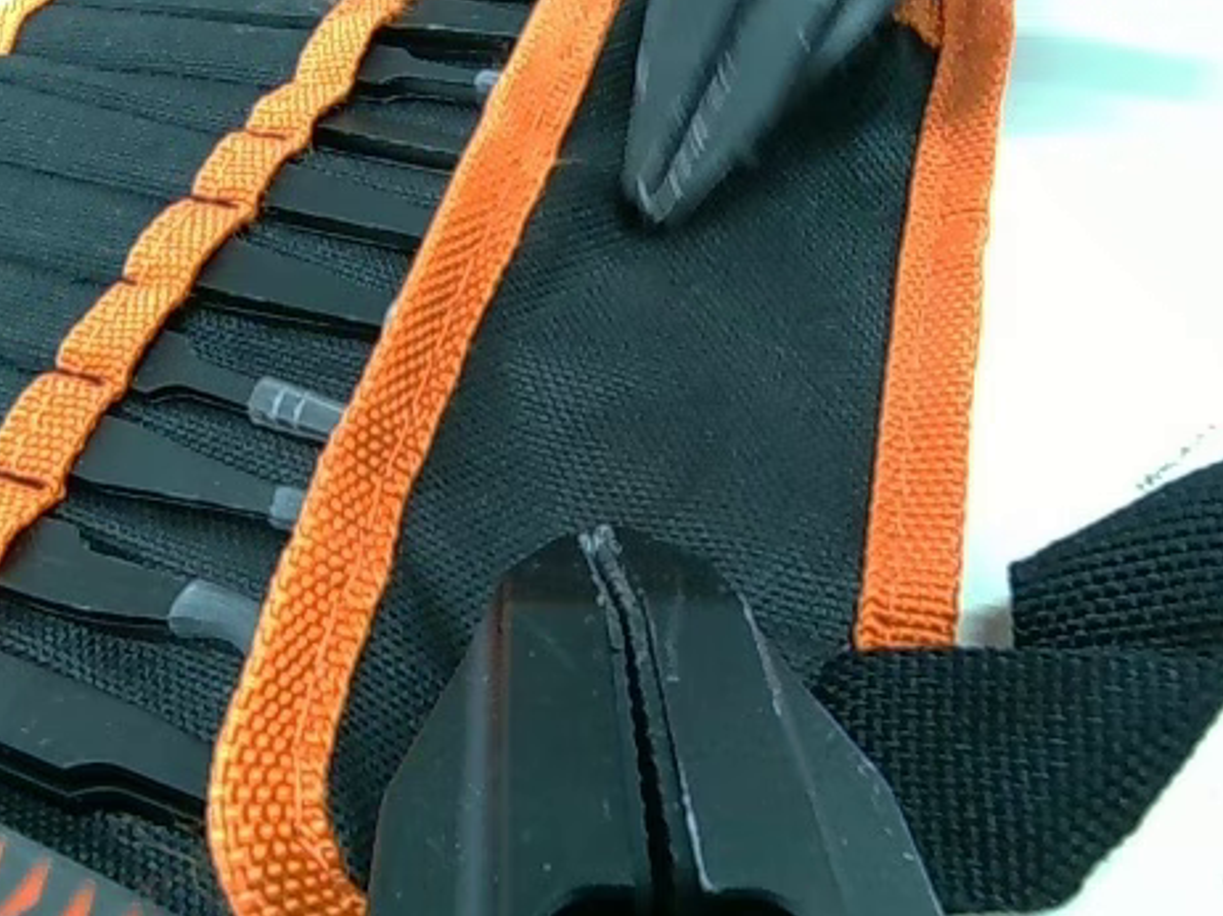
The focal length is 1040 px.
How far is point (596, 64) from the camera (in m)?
0.14
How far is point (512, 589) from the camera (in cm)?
8.2
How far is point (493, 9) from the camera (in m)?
0.16
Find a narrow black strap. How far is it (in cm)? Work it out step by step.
Pixel: (1028, 755)
Endpoints: (1030, 559), (1155, 799)
Size in pixels = sqrt((1155 - 1030)**2 + (799 - 559)**2) = 271 px
True size ~ 2.2 cm
Depth = focal length * true size / size in pixels = 1040 * 2.2 / 271 = 8.4 cm
